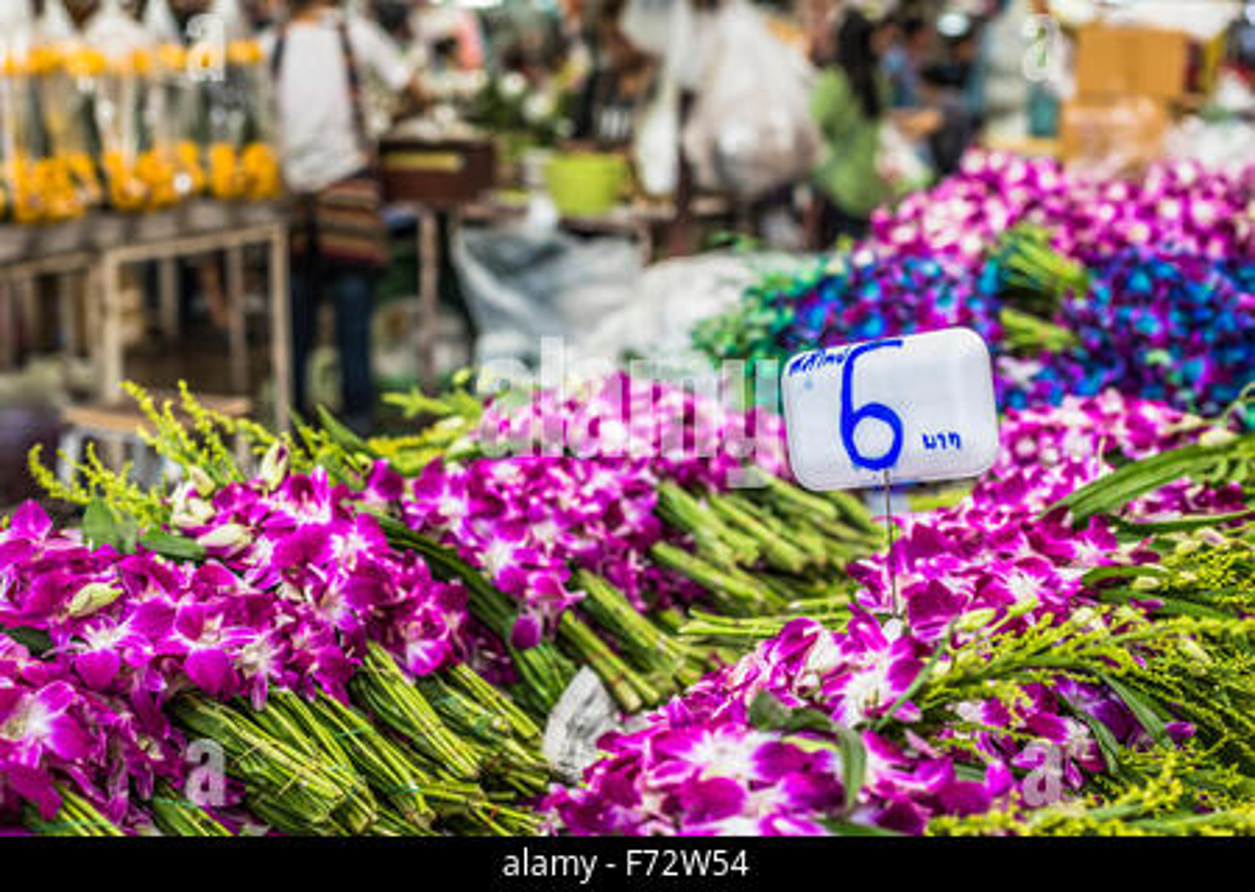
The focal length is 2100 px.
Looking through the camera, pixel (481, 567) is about 1.49 metres away.
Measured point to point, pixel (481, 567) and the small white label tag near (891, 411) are 0.36 metres apart.
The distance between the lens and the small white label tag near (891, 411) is 1.26 metres.
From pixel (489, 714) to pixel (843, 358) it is 0.34 metres.
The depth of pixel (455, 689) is 1.41 metres.
